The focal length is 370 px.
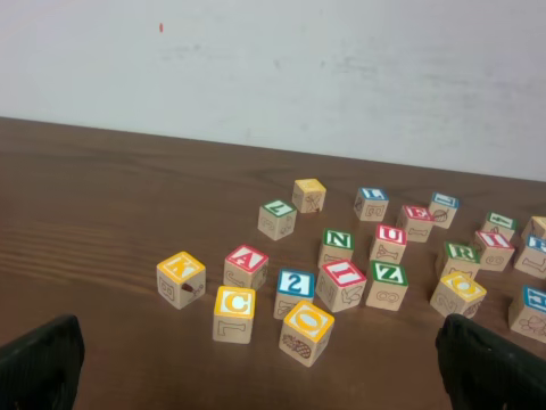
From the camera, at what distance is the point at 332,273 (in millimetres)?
322

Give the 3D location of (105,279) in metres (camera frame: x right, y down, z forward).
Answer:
(-0.150, 0.066, 0.322)

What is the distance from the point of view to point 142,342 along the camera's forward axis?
0.901ft

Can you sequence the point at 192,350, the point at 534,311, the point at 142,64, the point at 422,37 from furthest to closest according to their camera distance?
1. the point at 142,64
2. the point at 422,37
3. the point at 534,311
4. the point at 192,350

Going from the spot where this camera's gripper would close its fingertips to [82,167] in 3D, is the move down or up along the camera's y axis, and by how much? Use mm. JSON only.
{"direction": "up", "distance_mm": 84}

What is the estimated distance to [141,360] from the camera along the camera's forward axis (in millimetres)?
262

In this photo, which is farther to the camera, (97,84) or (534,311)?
(97,84)

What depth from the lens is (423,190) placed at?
0.549 meters

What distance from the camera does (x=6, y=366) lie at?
0.070 meters

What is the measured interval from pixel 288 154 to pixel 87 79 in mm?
344

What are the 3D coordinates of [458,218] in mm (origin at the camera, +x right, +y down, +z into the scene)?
(242, 17, 491)

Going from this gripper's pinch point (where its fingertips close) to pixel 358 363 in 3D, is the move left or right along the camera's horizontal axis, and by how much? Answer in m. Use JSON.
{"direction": "right", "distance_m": 0.070}

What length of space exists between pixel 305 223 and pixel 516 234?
27.2 cm

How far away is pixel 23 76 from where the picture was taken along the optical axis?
0.579m

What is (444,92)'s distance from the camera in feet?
1.853

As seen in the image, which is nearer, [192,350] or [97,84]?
[192,350]

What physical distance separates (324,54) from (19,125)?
0.501 metres

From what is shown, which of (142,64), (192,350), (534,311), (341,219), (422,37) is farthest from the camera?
(142,64)

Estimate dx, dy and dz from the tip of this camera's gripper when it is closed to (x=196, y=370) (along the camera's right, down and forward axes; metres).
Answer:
(-0.050, 0.084, 0.166)

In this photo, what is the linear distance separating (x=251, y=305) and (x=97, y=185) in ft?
0.953

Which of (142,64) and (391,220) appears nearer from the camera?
(391,220)

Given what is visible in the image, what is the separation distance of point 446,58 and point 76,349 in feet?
1.942

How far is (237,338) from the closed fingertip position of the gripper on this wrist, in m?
0.199

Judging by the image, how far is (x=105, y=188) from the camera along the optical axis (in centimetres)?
45.1

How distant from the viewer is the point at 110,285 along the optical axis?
1.044 ft

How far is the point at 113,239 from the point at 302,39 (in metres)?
0.379

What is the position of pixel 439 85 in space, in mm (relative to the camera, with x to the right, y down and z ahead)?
(248, -177, 559)
